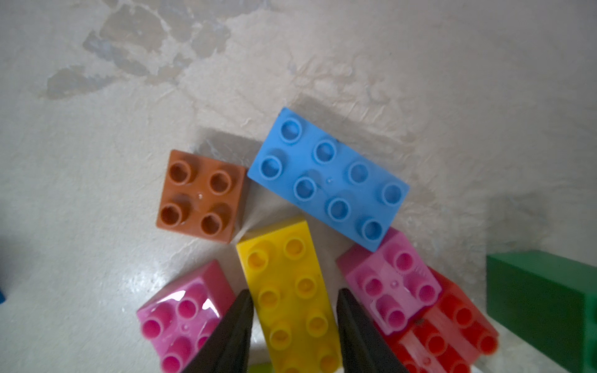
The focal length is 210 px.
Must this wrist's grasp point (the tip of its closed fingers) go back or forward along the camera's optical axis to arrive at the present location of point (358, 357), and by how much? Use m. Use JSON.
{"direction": "back", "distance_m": 0.027}

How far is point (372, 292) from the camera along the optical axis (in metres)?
0.091

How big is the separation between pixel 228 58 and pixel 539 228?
18.6 cm

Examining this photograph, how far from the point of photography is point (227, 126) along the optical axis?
10.7 centimetres

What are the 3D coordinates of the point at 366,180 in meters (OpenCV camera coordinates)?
(0.030, -0.002, 0.087)

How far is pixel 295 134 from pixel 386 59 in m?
0.065

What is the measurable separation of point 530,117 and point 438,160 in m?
0.055

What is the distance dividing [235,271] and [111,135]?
0.295 ft

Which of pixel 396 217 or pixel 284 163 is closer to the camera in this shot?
pixel 284 163

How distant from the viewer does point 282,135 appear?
0.289ft

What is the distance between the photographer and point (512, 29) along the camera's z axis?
0.362 ft

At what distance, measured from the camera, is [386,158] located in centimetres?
11.0

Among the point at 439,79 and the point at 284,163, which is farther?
the point at 439,79

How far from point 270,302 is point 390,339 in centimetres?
5.8

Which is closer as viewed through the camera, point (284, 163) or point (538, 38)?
point (284, 163)

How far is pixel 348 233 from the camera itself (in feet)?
0.299

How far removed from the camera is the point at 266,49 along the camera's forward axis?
0.350 ft

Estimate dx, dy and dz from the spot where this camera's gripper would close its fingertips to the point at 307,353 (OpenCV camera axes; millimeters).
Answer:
(4, 16, -7)

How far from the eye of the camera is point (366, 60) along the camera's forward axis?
10.8 cm

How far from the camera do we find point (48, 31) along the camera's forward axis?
0.103 m

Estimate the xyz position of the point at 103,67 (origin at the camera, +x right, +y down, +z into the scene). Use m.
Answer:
(-0.095, -0.054, 0.104)

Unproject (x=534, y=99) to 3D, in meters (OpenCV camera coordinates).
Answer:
(0.128, -0.043, 0.112)

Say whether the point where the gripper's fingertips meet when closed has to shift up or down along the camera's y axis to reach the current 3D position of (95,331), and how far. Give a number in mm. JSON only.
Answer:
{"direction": "down", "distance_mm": 20}

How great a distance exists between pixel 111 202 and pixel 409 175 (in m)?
0.154

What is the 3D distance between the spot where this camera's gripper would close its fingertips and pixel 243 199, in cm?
5.1
